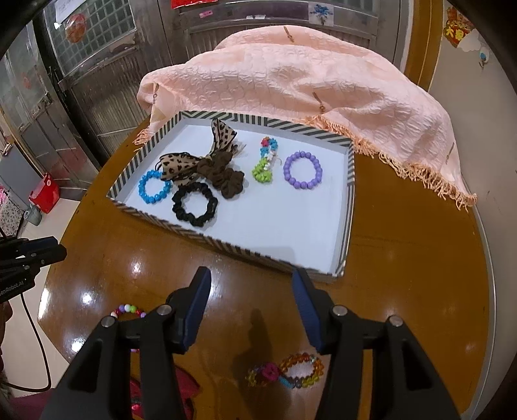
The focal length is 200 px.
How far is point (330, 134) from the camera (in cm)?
28.0
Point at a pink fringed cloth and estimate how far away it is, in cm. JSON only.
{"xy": [291, 73], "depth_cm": 31.5}
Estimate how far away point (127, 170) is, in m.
0.271
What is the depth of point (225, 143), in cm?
30.1
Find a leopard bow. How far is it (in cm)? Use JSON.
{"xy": [178, 166], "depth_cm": 25.0}
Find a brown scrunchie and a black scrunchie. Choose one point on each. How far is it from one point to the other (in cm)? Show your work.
Brown scrunchie: pixel (226, 180), depth ≈ 25.8 cm
Black scrunchie: pixel (202, 187), depth ≈ 25.8 cm
Difference in the image plane ≈ 3.5 cm
Depth difference = 25.8 − 25.8 = 0.0 cm
Total distance = √(difference in the image plane² + depth difference²) = √(3.5² + 0.0²) = 3.5 cm
